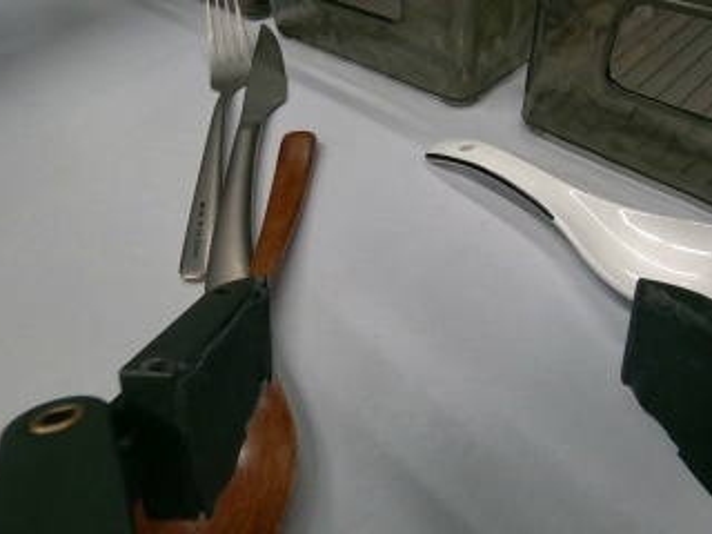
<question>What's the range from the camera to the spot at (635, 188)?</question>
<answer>17.3 cm</answer>
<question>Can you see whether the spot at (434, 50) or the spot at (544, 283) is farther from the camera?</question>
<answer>the spot at (434, 50)</answer>
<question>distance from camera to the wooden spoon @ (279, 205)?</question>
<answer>19.0 cm</answer>
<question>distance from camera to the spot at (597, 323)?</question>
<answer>14.0 cm</answer>
